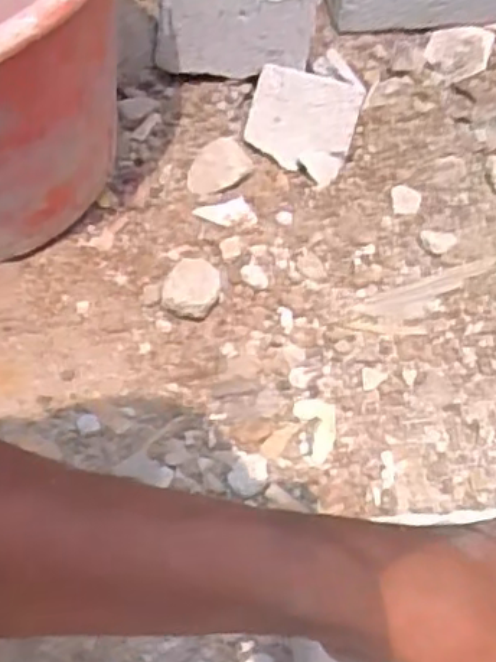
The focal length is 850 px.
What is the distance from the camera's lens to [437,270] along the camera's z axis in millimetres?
562

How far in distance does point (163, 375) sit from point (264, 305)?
80mm

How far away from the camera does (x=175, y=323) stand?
1.775 ft

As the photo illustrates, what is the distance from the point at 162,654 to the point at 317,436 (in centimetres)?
15.3

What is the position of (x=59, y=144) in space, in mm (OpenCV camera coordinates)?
(-106, -104, 478)

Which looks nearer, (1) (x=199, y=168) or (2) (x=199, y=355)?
(2) (x=199, y=355)

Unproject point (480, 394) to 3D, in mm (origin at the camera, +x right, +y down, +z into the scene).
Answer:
(141, 39, 522)

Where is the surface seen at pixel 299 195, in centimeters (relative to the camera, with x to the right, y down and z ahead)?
(3.5, -9.3, 58.8)

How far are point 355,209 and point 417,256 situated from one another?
0.053m

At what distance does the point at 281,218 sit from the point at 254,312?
0.077m

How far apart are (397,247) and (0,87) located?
281 millimetres

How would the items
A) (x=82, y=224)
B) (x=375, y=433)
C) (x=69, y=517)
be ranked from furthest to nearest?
(x=82, y=224) > (x=375, y=433) > (x=69, y=517)

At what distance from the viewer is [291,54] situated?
601 mm

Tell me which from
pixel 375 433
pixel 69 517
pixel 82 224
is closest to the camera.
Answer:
pixel 69 517

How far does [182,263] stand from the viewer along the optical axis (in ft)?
1.791

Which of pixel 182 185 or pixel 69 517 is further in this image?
pixel 182 185

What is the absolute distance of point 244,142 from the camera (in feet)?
1.985

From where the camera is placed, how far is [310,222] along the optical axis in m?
0.581

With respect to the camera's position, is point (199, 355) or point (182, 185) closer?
point (199, 355)

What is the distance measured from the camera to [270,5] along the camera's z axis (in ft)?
1.867

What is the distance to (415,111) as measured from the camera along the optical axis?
61.7cm

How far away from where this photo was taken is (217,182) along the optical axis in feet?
1.900

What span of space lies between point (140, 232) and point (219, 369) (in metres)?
0.117
